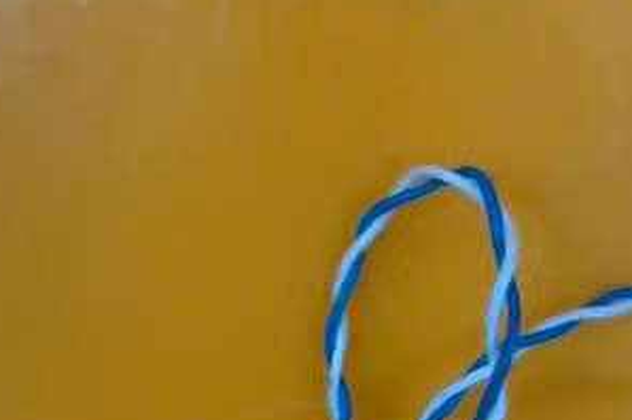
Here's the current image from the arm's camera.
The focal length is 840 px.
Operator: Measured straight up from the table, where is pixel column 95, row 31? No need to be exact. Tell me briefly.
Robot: It's 0 millimeters up.
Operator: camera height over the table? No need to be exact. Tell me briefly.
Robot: It's 87 millimeters up.
